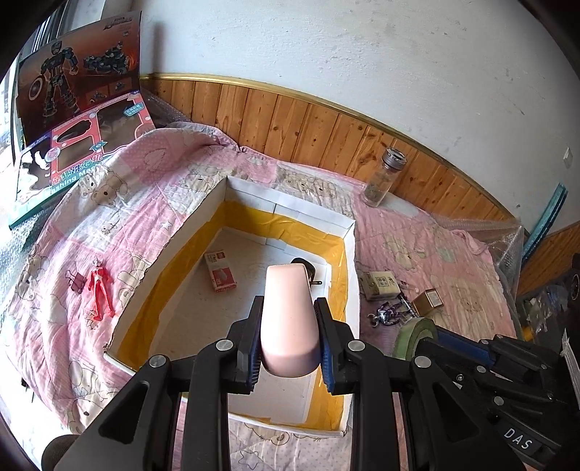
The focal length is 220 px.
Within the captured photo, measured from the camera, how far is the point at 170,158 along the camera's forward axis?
0.500 metres

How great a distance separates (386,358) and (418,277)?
507 millimetres

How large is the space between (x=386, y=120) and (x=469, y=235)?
0.594 metres

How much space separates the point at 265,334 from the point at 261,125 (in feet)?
2.217

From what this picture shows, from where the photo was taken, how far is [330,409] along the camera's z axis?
7.17 inches

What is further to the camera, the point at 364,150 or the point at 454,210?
the point at 454,210

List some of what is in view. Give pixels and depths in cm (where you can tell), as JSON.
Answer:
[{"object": "binder clip", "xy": [75, 281]}, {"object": "small red-and-white box", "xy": [220, 272], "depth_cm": 34.2}, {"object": "red figurine", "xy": [98, 286]}, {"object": "pink quilt", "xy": [152, 203], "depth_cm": 42.0}, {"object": "pale pink stapler", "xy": [288, 312], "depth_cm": 8.8}, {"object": "white container", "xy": [232, 203], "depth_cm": 37.3}]

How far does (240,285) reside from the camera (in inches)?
13.88

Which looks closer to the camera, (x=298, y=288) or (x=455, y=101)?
(x=298, y=288)

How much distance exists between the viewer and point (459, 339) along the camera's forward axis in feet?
0.354

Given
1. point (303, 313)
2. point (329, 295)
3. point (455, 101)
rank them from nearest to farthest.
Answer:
point (303, 313) → point (329, 295) → point (455, 101)

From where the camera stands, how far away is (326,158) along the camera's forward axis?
66.6 cm

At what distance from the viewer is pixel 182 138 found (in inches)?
20.22

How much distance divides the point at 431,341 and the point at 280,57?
2.276ft

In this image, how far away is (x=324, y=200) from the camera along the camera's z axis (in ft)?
1.951

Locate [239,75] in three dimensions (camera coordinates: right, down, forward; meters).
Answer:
(-0.148, -0.506, 0.507)

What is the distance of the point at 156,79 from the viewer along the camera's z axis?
499 mm

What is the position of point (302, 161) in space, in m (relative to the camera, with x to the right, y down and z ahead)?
(0.041, -0.272, 0.685)
